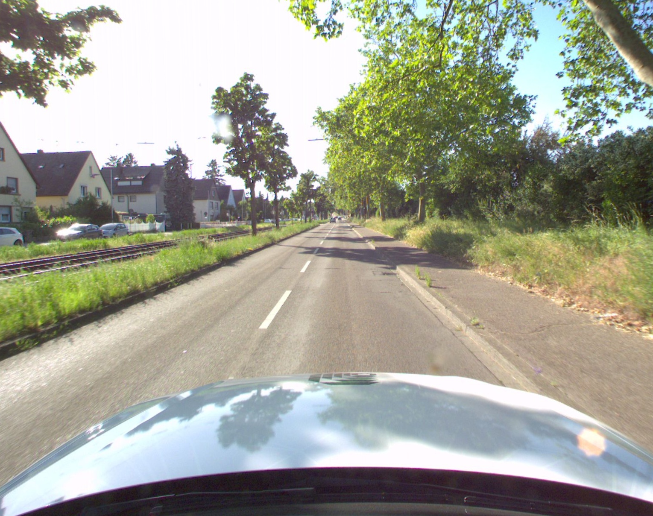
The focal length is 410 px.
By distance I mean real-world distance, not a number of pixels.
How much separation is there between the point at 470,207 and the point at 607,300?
1076 inches

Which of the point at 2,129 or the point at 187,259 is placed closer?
the point at 187,259

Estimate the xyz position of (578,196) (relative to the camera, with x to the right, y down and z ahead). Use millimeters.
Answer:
(10974, -2653, 17570)

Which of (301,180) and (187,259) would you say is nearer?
(187,259)

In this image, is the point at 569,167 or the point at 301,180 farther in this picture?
the point at 301,180

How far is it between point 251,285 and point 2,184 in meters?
40.2

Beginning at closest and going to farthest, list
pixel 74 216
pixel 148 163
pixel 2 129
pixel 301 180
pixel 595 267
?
1. pixel 595 267
2. pixel 2 129
3. pixel 74 216
4. pixel 301 180
5. pixel 148 163

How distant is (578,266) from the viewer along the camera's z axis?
6.93 m

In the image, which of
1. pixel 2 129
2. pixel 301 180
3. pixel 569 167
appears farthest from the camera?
pixel 301 180

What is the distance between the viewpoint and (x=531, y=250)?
8.59 metres

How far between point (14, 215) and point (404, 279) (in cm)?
4121

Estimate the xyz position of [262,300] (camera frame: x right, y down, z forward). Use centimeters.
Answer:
(-118, 76, 781)

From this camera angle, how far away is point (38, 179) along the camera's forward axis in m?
48.0

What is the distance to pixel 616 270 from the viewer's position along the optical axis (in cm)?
578

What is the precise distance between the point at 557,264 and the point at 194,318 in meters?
6.15

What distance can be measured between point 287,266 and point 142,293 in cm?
545

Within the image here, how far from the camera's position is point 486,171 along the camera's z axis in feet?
83.5

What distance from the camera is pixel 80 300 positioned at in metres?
6.75

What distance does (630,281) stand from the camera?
17.1 ft

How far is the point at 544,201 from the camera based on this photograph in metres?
20.1

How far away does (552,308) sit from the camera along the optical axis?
605 cm

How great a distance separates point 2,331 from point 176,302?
114 inches

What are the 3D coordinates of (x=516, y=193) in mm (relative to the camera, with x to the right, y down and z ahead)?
(10781, -3611, 22948)
